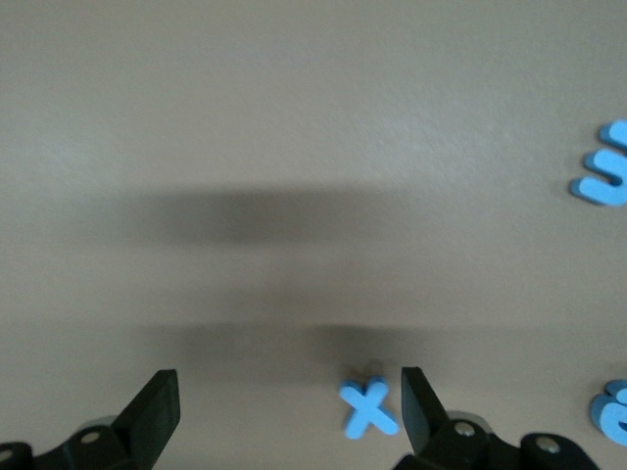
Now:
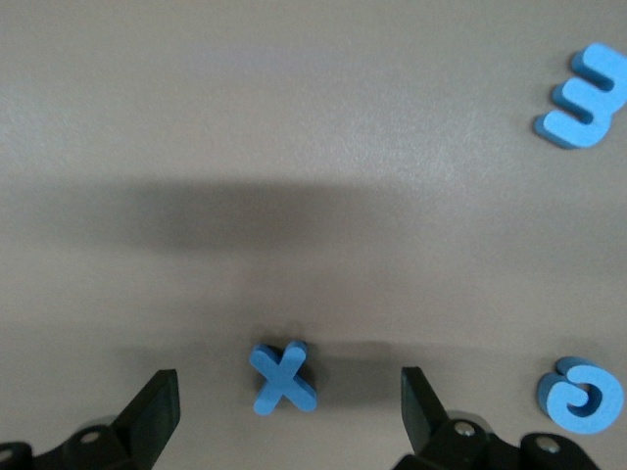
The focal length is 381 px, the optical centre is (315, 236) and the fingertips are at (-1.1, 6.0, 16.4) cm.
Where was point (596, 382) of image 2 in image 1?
out of view
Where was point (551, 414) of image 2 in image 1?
[604, 430]
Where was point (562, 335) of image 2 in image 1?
[608, 360]
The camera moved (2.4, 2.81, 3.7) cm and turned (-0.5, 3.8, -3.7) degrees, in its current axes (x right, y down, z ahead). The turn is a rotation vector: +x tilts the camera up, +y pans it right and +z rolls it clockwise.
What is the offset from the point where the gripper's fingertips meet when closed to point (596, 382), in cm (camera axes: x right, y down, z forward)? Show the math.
Match in image 1: out of view, so can't triangulate
Estimated depth ≈ 16.2 cm
Right of the camera ≈ 12.1 cm
Down from the camera ≈ 6.3 cm
Offset = (right, down, depth) - fingertips = (12.1, 6.3, 16.2) - (-1.1, 6.0, 16.4) = (13.2, 0.3, -0.2) cm
Between the fingers? no
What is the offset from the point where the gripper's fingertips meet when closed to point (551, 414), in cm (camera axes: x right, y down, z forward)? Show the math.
Match in image 1: (604, 430)
Lens distortion: small
Corrected for the turn = (604, 430) rotated by (0.5, -3.8, 3.7) degrees = (553, 434)
Parallax in y = 434 - 414 = 20 px
Pixels from centre = 434 - 236 = 198 px
Depth = (focal length · move down - pixels from centre · move ahead) / parallax = (381 · 2.81 - 198 · 3.7) / 20 = (1070.61 - 732.6) / 20 = 338.01 / 20 = 16.9 cm
Right of the camera ≈ 10.6 cm
Down from the camera ≈ 8.0 cm
Offset = (right, down, depth) - fingertips = (10.6, 8.0, 16.9) - (-1.1, 6.0, 16.4) = (11.7, 2.0, 0.5) cm
Between the fingers? no
